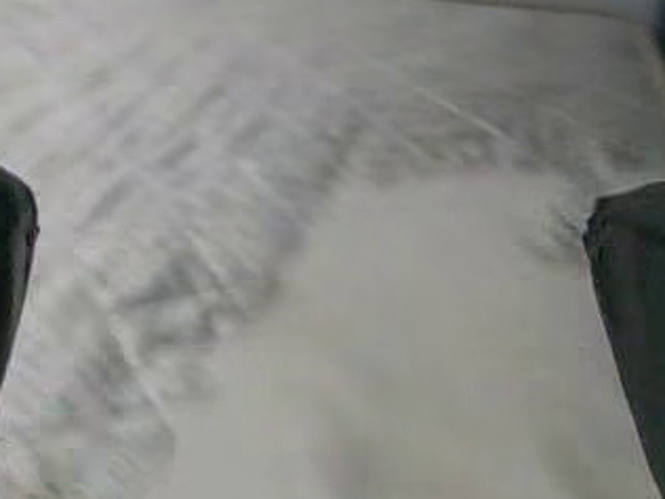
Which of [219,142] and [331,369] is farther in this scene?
[219,142]

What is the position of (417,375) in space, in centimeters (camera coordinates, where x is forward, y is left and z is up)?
(32.5, -3.0, -4.6)

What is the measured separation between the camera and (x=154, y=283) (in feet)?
2.12

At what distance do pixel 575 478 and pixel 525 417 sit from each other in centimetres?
3.0

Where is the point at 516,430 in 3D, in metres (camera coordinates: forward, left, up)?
(0.309, -0.062, -0.061)

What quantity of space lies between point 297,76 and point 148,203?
34.1 centimetres

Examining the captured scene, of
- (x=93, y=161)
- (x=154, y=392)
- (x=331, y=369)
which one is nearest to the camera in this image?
(x=331, y=369)

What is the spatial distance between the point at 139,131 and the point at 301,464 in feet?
2.08

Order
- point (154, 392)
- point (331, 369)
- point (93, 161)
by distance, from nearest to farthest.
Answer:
point (331, 369), point (154, 392), point (93, 161)

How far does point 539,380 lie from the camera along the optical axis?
1.091 ft

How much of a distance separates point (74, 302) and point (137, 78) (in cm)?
42.9

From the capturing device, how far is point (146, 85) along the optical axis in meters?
0.96

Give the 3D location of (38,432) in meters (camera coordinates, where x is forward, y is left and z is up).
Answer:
(0.512, 0.177, -0.110)

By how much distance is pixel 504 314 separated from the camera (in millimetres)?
362

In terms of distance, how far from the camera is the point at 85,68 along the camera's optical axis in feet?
3.26

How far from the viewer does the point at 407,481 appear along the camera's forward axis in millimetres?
283

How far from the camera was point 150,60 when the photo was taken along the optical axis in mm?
1029

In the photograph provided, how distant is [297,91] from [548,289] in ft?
2.10

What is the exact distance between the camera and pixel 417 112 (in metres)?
0.95

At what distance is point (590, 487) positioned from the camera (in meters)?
0.29

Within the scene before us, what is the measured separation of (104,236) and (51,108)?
0.874ft

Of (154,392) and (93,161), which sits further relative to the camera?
(93,161)
